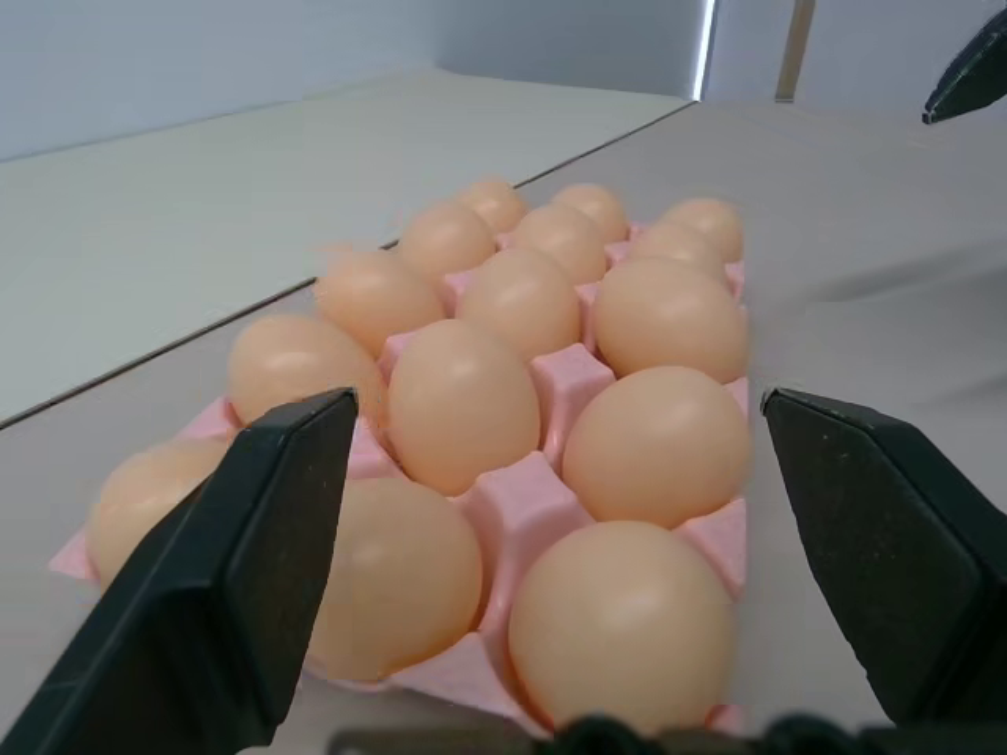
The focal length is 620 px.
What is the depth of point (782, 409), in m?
0.098
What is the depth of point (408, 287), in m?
0.200
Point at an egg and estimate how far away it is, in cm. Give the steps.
Location: (463, 401)
Edges: (392, 438), (522, 365)
Size in pixels = √((522 − 392)² + (438 − 365)²) = 149 px
Real size ≈ 3.8 cm
Depth = focal length × real size ÷ size in pixels = 620 × 3.8 ÷ 149 = 15.8 cm
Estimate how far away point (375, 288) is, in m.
0.195
